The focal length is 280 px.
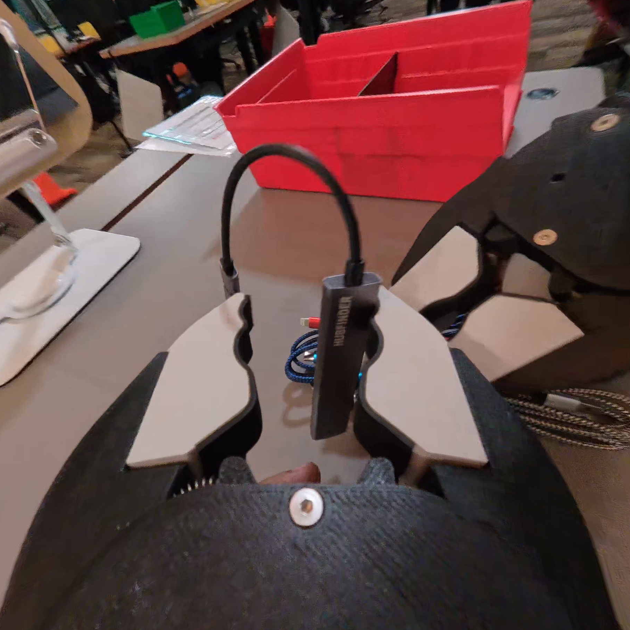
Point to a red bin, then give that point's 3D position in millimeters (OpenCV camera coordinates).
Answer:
[375,151], at (59, -161, 278)

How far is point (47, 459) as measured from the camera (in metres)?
0.220

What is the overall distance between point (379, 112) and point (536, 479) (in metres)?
0.281

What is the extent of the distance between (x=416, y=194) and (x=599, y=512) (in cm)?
28.0

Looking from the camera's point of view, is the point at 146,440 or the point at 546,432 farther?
the point at 546,432

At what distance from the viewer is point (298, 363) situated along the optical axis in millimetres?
204

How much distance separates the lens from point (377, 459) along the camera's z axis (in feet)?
0.200

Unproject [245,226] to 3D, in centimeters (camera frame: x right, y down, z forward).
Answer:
(-8.8, -11.0, 34.7)

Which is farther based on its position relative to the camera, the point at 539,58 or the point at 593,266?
the point at 539,58

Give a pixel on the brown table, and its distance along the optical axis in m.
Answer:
(158,235), 0.377 m

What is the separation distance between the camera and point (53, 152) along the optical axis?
258mm

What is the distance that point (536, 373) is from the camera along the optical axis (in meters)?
0.098

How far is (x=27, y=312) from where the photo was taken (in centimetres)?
32.4

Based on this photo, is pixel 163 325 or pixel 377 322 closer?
pixel 377 322

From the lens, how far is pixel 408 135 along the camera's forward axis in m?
0.252

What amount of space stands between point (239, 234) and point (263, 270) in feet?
0.255

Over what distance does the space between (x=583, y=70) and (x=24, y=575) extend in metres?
0.663

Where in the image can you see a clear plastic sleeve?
(193, 126)

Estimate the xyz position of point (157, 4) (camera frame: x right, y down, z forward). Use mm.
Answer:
(-1110, -2180, 1957)

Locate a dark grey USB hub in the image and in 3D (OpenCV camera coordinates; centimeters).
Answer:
(342,361), at (1.2, 2.0, 12.2)

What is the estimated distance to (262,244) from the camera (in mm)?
320
